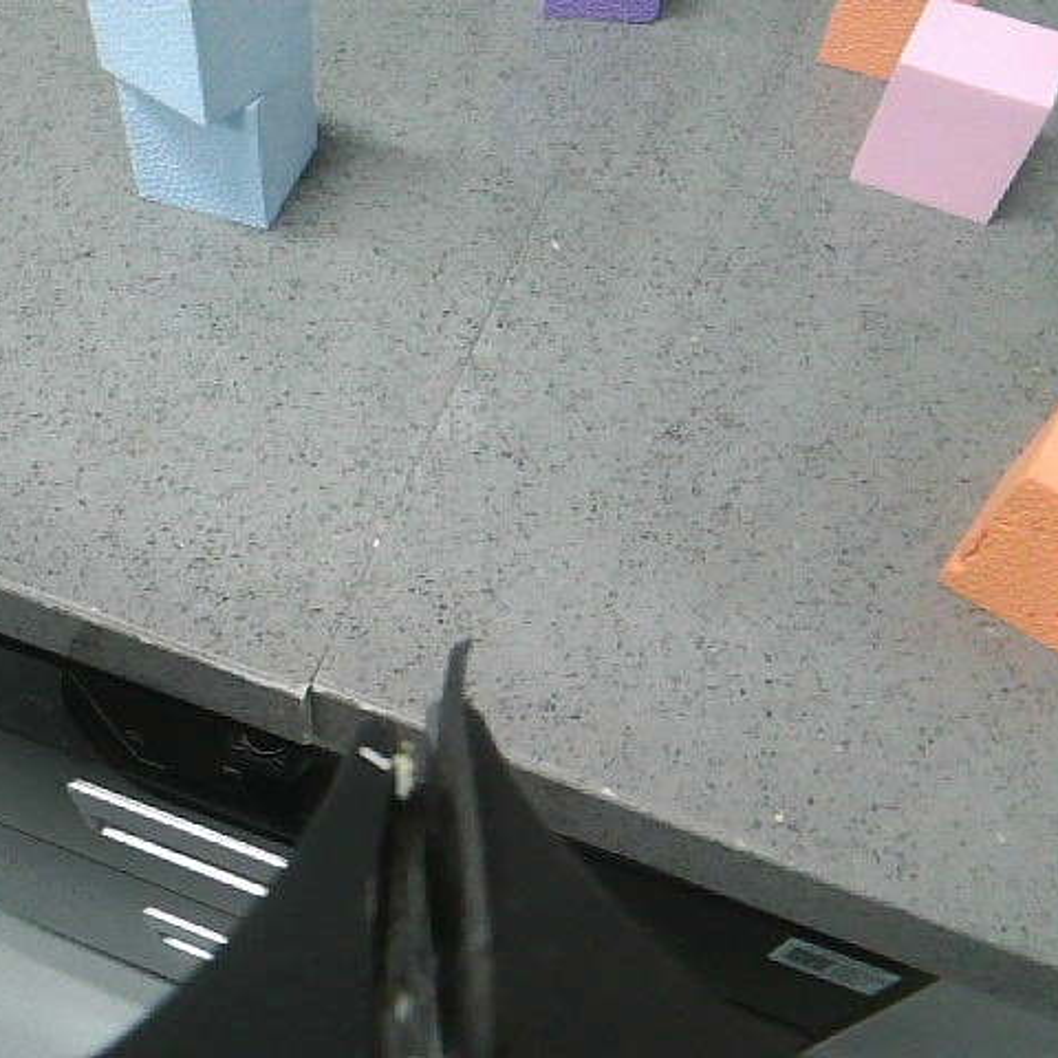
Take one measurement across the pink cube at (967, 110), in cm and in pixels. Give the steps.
Real size ≈ 6.3 cm
Endpoints: (889, 78), (1035, 139)
Size in the image = √((1035 − 889)² + (139 − 78)²) = 158 px
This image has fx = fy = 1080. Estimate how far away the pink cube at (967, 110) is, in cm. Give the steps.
Distance = focal length × real size ÷ size in the image = 1080 × 6.3 ÷ 158 = 43.1 cm
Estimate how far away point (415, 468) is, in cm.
39.1
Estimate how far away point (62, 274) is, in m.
0.444
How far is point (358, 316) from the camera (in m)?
0.435
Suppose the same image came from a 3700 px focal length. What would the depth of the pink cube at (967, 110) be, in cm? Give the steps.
Distance = focal length × real size ÷ size in the image = 3700 × 6.3 ÷ 158 = 147.5 cm
